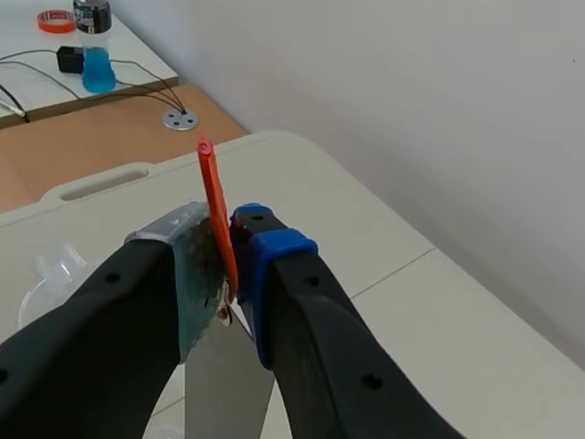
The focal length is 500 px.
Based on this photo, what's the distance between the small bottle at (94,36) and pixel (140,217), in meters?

0.614

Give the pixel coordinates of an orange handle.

(217,216)

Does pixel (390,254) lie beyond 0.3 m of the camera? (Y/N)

Y.

